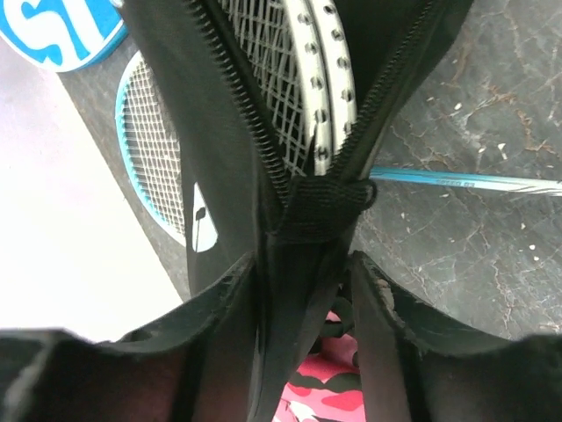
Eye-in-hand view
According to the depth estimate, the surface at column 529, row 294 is 213 millimeters from the camera.
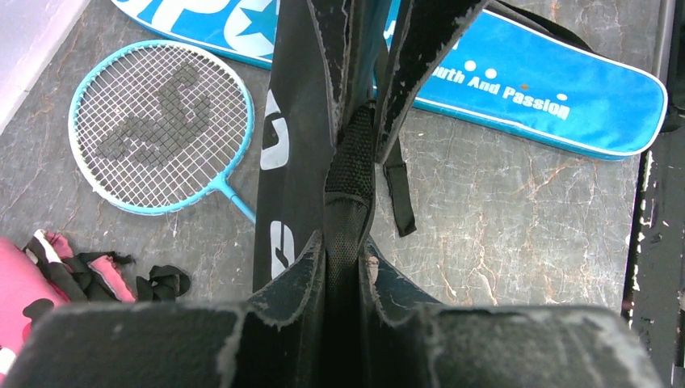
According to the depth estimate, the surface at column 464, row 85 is 379 millimeters from the camera.
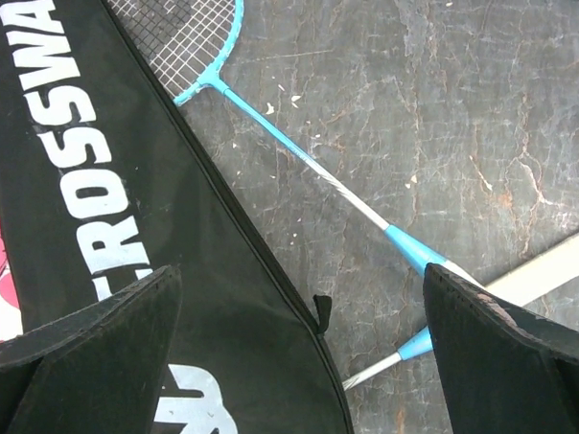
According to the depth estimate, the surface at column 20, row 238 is 350 millimeters from the camera.
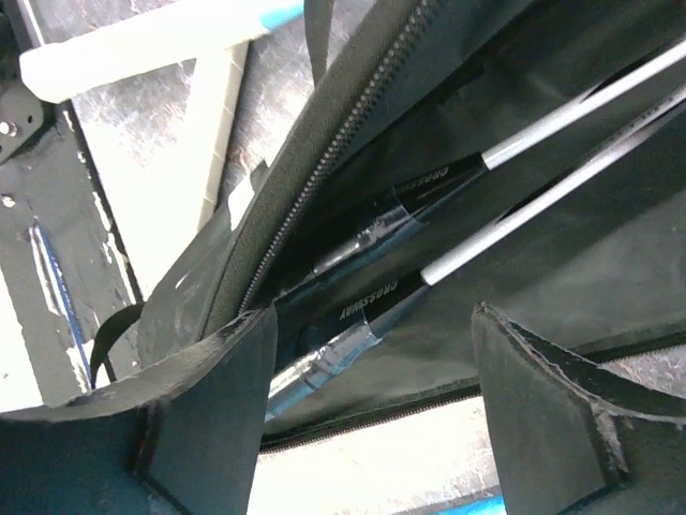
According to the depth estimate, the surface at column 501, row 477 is 113 millimeters from the camera.
